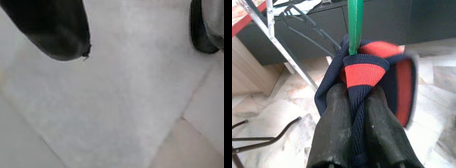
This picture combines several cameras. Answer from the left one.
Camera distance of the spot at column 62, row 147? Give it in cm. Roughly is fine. 61
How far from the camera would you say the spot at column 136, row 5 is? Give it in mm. 593
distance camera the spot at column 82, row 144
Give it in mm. 609
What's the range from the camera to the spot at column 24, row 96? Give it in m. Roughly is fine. 0.63
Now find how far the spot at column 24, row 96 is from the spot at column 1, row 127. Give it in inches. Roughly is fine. 3
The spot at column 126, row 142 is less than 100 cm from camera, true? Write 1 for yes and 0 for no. 1
